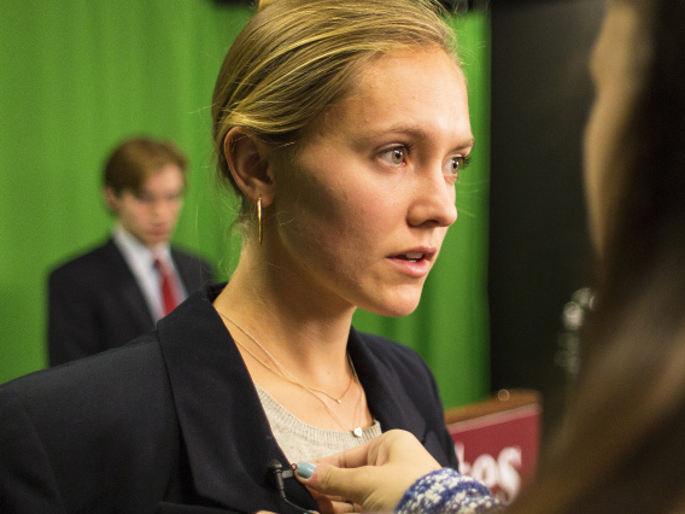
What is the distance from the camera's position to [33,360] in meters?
2.93

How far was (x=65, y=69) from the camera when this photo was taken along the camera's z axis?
3020 mm

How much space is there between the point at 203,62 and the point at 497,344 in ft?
6.96

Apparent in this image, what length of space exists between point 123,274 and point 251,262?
167 centimetres

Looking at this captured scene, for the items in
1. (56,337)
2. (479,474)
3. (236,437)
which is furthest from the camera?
(56,337)

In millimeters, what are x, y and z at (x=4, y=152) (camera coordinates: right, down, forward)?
(-1089, -337, 2856)

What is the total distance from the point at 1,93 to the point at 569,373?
272cm

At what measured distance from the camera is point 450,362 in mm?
4250

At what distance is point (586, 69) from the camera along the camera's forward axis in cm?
51

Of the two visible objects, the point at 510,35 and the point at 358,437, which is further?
the point at 510,35

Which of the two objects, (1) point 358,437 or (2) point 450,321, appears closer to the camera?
(1) point 358,437

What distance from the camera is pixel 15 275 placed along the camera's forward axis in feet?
9.49

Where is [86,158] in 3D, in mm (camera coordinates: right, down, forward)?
(-894, -345, 3070)

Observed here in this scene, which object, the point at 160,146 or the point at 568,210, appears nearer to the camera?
the point at 160,146

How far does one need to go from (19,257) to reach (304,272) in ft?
7.10

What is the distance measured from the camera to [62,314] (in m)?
2.56

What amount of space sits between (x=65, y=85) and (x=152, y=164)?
60cm

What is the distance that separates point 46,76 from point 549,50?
241 cm

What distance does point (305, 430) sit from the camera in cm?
97

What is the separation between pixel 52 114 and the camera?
297cm

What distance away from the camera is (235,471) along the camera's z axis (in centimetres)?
87

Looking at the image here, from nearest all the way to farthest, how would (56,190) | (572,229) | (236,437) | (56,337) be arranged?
(236,437) < (56,337) < (56,190) < (572,229)

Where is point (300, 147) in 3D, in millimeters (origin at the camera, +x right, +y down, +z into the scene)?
(-46, -124, 965)
